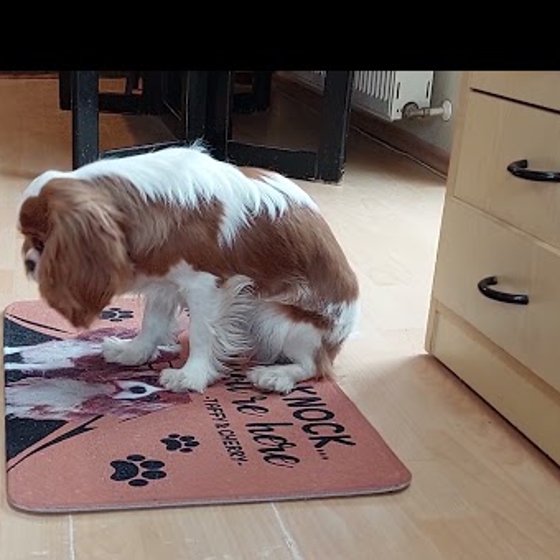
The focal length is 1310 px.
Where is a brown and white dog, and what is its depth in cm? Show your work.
Pixel: (193, 262)
Endpoints: (22, 203), (354, 322)
Size in pixels = √((354 − 22)² + (322 − 203)²) = 353 px
Physical size ≈ 43.3 cm
Distance from the camera = focal length × physical size / size in pixels = 1310 × 43.3 / 353 = 160.7 cm
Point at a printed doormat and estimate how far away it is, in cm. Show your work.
Pixel: (168, 430)
Endpoints: (7, 401), (409, 473)
Size in pixels = √((409 − 7)² + (473 − 401)²) = 408 px
Physical size ≈ 47.4 cm
Distance from the camera = focal length × physical size / size in pixels = 1310 × 47.4 / 408 = 152.2 cm
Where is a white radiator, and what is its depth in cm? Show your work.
Pixel: (381, 89)
Endpoints: (289, 71), (430, 94)
Size in pixels = √((430 − 289)² + (94 − 71)²) = 143 px
Physical size ≈ 32.0 cm
Distance from the camera = focal length × physical size / size in pixels = 1310 × 32.0 / 143 = 293.1 cm
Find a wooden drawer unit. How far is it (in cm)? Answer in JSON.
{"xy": [550, 307], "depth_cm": 145.6}
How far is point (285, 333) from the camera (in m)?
1.65
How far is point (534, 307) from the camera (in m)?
1.49
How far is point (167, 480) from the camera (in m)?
1.43
